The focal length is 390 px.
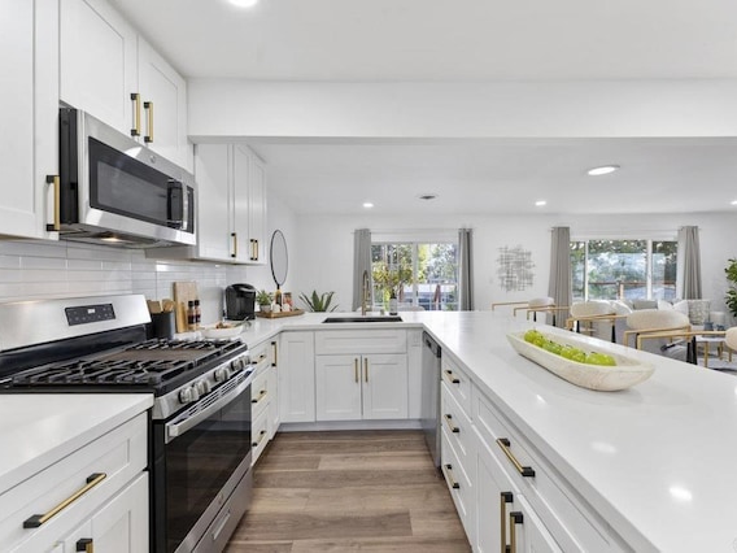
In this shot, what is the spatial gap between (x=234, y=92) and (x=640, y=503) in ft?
8.02

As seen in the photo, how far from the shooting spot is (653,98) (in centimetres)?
218

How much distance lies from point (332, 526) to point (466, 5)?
2.37 metres

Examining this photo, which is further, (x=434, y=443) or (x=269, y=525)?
(x=434, y=443)

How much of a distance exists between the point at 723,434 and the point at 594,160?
3435 millimetres

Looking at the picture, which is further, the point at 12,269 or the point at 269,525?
the point at 269,525

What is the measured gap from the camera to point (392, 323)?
301 centimetres

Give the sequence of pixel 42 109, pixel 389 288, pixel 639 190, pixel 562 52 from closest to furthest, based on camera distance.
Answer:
pixel 42 109, pixel 562 52, pixel 389 288, pixel 639 190

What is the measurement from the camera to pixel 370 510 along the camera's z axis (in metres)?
2.00

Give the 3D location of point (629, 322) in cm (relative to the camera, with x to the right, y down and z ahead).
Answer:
(213, 38, 314)

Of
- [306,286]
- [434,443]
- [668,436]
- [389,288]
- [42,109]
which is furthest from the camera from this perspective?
[306,286]

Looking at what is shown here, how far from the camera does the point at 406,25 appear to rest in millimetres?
1722

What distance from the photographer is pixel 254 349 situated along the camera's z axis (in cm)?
236

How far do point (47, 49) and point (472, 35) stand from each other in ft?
5.31

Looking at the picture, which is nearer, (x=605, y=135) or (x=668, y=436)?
(x=668, y=436)

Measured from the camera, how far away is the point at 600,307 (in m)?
4.17

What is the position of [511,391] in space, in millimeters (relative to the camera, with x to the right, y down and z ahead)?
(418, 334, 1132)

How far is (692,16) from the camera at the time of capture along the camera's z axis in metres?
1.62

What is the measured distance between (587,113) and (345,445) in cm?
260

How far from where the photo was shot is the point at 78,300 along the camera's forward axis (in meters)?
1.63

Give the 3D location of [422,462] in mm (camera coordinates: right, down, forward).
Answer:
(345, 1183, 2493)

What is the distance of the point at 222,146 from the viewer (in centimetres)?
257

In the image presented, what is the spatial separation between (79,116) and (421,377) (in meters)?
2.49
